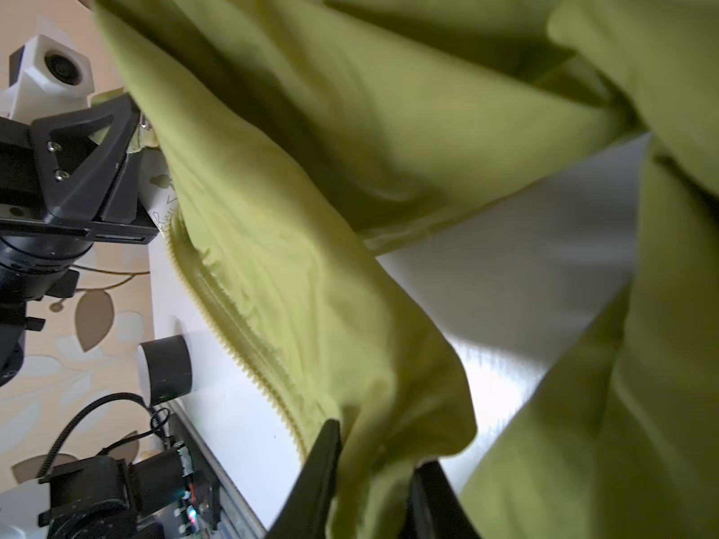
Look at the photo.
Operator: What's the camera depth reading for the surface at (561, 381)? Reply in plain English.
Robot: The surface at (561, 381) appears at a camera distance of 101mm.
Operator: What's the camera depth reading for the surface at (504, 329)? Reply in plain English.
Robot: The surface at (504, 329) appears at a camera distance of 119mm.
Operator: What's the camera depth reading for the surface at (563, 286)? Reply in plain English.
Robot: The surface at (563, 286) appears at a camera distance of 103mm.
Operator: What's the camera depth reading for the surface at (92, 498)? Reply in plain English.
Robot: The surface at (92, 498) appears at a camera distance of 351mm.
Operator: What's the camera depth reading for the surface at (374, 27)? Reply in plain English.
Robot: The surface at (374, 27) appears at a camera distance of 82mm.
